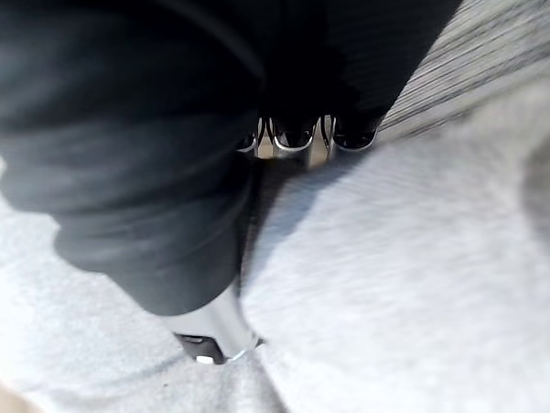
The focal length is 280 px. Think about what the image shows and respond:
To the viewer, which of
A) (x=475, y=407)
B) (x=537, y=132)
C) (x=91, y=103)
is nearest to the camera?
(x=91, y=103)

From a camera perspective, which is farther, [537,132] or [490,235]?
[537,132]

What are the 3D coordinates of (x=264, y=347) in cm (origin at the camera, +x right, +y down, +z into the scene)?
(-0.3, 4.7, 8.9)

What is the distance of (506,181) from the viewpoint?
0.08 m

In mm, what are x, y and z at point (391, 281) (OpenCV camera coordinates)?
(31, 20, 73)

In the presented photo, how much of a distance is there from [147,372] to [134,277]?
0.06 metres

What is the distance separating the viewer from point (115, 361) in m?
0.09

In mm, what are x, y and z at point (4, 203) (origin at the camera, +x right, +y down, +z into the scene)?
(-110, -1, 108)

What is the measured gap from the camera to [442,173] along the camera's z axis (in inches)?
3.21

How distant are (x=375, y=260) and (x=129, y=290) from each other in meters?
0.06

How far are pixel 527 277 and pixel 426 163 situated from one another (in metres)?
0.04

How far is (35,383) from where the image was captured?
0.09m

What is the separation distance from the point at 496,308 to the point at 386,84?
2.25 inches

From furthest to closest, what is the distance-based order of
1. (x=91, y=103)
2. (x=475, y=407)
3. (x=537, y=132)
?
(x=537, y=132) > (x=475, y=407) > (x=91, y=103)

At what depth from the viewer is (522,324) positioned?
0.07 meters

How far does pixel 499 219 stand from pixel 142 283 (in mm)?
90

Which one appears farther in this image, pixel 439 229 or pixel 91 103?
pixel 439 229

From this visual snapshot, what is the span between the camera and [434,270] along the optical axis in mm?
72

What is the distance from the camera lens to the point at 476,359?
0.206 ft

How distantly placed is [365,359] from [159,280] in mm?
57

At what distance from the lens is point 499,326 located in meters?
0.06

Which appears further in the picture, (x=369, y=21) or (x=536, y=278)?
(x=536, y=278)

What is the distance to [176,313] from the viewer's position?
0.07 metres
